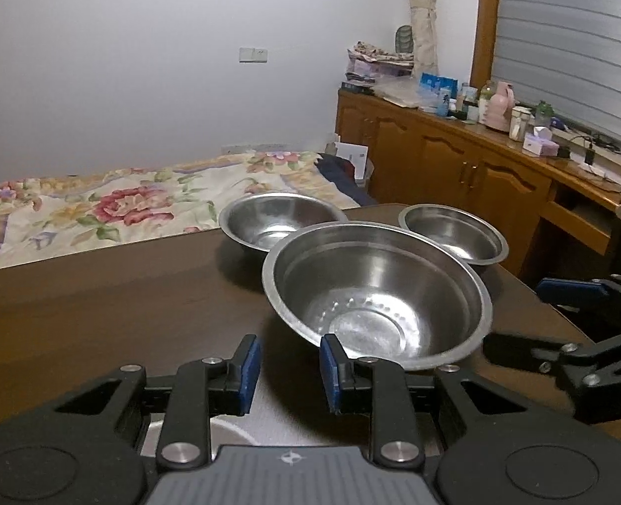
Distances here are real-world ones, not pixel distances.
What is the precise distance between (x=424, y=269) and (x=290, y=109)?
2117mm

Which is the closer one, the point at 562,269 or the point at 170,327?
the point at 170,327

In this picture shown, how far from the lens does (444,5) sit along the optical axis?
5.751 ft

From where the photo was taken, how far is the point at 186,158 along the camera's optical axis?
2075mm

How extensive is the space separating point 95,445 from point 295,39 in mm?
2337

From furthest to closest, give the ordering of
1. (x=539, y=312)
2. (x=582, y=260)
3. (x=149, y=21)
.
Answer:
(x=149, y=21), (x=582, y=260), (x=539, y=312)

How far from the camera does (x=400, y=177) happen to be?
1904 millimetres

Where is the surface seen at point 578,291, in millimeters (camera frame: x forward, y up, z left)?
(209, -26, -189)

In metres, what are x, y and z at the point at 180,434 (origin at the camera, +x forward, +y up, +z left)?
(0.064, -0.036, 0.026)

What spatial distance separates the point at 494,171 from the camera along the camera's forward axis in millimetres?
1336

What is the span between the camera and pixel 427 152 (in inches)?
65.98

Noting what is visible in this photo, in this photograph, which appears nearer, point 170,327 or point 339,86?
point 170,327

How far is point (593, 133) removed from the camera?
125.0 centimetres

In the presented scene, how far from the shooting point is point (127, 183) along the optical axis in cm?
119.2

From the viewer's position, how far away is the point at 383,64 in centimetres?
200.2

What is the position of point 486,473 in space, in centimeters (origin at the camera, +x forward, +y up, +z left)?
(5.0, -3.8, -3.1)

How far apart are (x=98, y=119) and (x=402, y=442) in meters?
2.161

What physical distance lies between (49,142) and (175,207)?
1.255 meters

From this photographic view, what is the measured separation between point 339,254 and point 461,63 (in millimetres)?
2005

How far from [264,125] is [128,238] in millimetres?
1513

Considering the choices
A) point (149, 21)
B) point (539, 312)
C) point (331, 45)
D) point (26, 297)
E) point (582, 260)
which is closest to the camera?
point (26, 297)

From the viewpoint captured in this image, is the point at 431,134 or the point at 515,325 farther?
the point at 431,134

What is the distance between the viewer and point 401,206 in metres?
0.534
